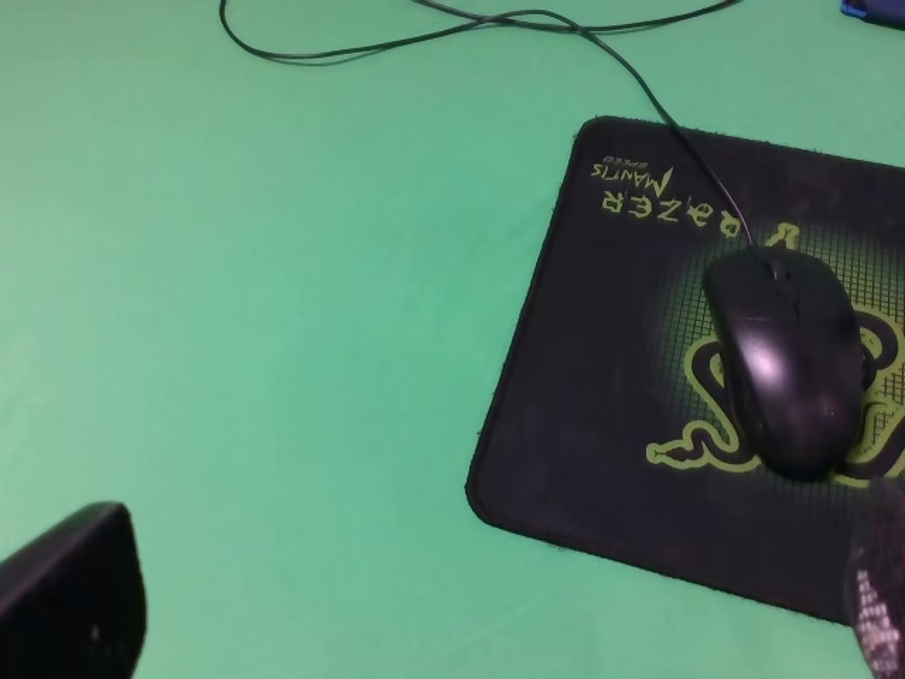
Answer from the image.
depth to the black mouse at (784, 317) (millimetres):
370
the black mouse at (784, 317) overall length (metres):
0.108
